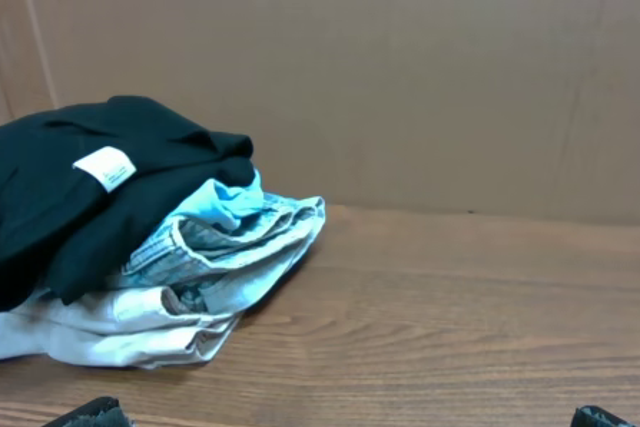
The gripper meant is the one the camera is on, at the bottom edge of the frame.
What distance lies between the small white neck label at pixel (105, 164) and the tips of the gripper? Reply in plain English.
From the fingertips, the distance to the small white neck label at pixel (105, 164) comes to 29.2 cm.

Left or right: which way must the jaws travel to line up with the black cloth at pixel (40, 231)? Reply in plain English.
Horizontally, the black cloth at pixel (40, 231) is offset from the gripper to the left.

What is the forward (approach-axis) distance from the jaw tips to the black cloth at pixel (40, 231)? Reply in plain English.
To be level with the black cloth at pixel (40, 231), the gripper must still advance 18.8 cm.

